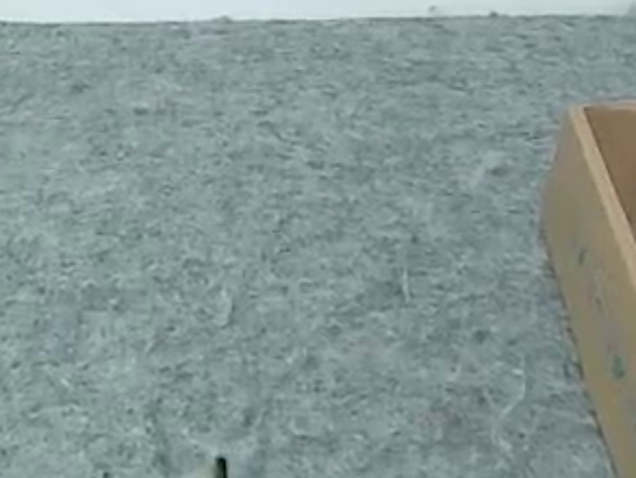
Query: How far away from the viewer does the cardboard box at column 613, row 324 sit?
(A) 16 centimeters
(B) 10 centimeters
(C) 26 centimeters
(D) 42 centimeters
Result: (C) 26 centimeters
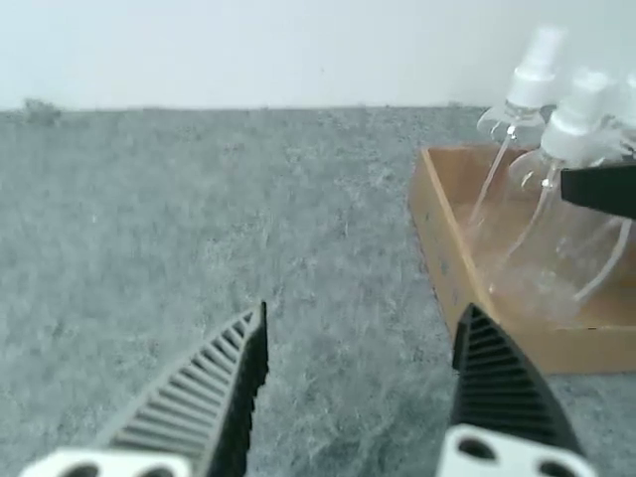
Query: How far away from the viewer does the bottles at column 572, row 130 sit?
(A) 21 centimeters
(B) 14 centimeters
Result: (A) 21 centimeters
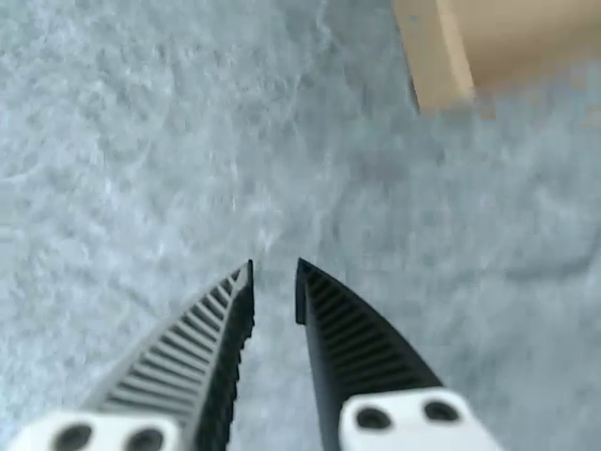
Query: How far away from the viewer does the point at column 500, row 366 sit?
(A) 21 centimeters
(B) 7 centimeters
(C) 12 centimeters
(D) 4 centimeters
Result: (A) 21 centimeters
